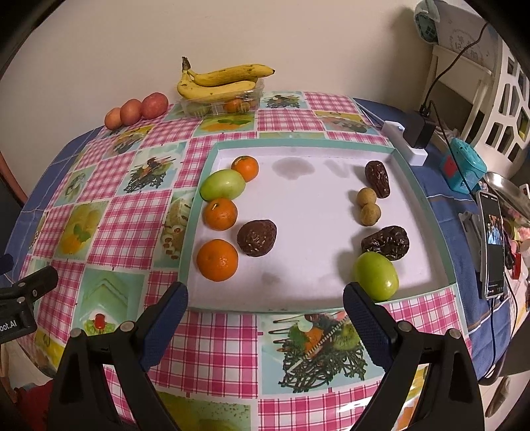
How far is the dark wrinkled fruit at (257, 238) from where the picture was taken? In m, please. Around 0.19 m.
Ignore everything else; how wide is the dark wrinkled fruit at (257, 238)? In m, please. Around 0.04 m.
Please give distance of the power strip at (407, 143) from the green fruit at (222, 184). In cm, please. Around 35 cm.
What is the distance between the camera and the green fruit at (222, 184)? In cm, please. Around 22 cm.
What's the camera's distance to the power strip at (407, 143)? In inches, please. Around 12 in.
